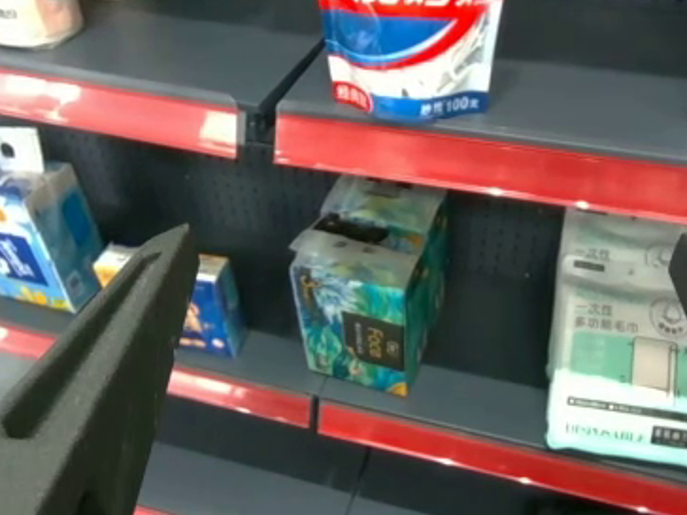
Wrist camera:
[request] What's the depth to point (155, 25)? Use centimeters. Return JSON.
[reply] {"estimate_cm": 62.5}
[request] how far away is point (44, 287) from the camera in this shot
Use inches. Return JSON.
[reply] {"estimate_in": 32.8}
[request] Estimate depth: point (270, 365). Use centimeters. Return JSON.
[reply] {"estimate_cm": 78.7}
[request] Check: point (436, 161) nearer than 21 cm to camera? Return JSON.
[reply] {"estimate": false}
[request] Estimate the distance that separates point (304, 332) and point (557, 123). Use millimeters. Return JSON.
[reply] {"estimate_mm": 386}
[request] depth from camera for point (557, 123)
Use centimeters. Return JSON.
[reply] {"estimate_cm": 46.9}
